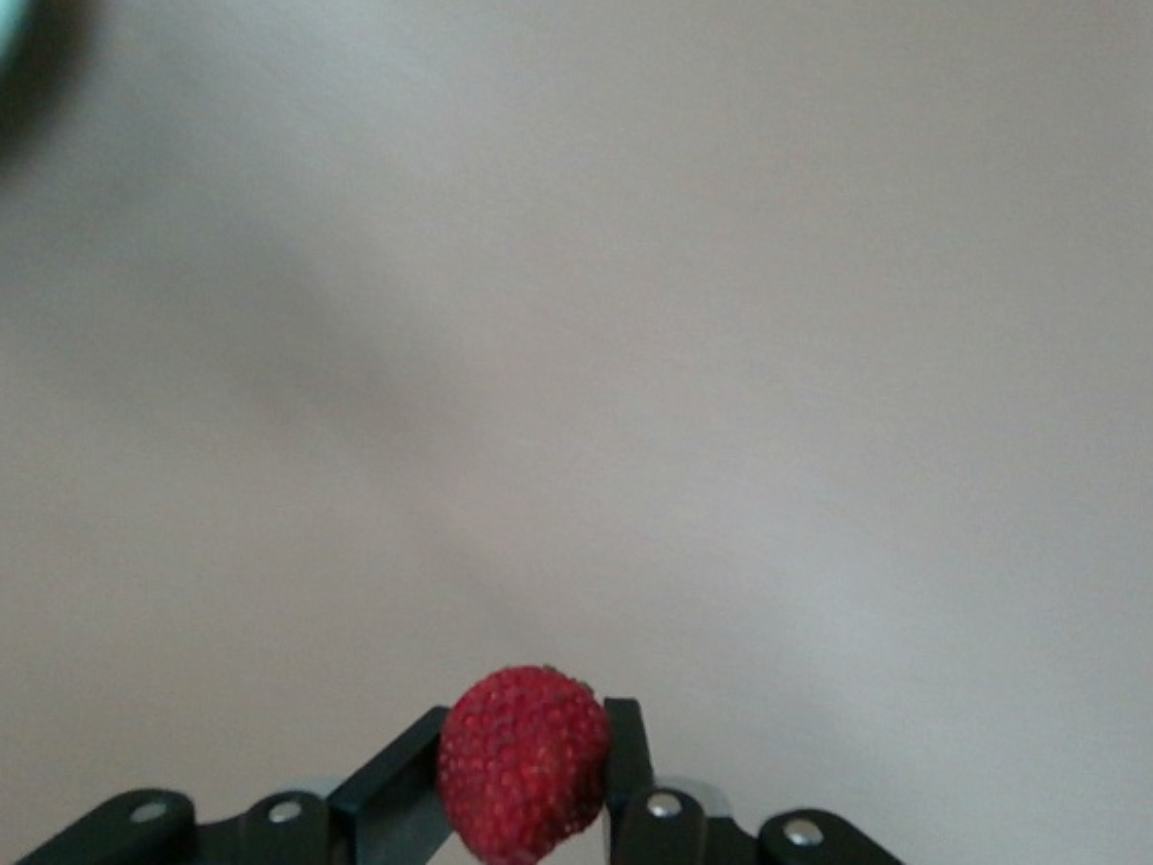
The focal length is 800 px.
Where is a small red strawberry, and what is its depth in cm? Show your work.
Position in the image: (523, 742)
Edges: (447, 816), (600, 705)
Span in pixels = √((600 - 447)² + (816 - 705)²) = 189 px
Actual span ≈ 3.2 cm
Depth = focal length × actual span / span in pixels = 800 × 3.2 / 189 = 13.5 cm
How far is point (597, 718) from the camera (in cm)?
14.3
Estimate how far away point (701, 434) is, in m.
0.303
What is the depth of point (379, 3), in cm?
27.2
